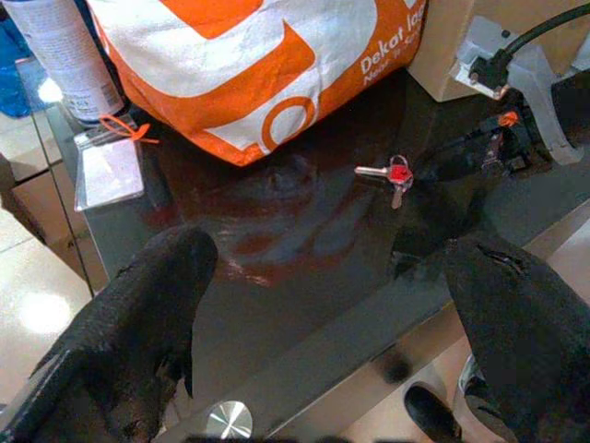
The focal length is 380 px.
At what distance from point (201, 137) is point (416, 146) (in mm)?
215

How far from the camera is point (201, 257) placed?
0.092 metres

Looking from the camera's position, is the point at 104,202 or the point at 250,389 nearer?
the point at 250,389

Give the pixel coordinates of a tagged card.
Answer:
[109,167]

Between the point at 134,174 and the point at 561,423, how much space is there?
380 millimetres

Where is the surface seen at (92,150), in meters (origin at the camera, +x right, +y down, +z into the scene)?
(-0.217, -0.076, 0.392)

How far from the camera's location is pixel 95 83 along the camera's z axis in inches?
15.16

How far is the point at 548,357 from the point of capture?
0.210 feet

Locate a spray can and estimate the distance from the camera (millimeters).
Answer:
(60, 56), 351 millimeters

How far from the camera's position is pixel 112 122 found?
1.367 ft

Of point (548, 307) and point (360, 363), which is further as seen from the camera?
point (360, 363)

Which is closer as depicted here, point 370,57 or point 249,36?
point 249,36

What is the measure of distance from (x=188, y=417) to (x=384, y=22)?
365 millimetres

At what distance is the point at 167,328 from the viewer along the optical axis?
74mm

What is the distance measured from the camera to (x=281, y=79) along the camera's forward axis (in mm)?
315

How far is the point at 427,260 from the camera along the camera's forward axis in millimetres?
317

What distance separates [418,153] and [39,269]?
2.889 feet

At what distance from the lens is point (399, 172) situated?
0.349m

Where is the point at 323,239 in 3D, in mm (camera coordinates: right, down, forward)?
(22, 15, 331)

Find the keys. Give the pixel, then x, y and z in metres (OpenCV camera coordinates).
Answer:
(395, 173), at (0.092, -0.046, 0.350)
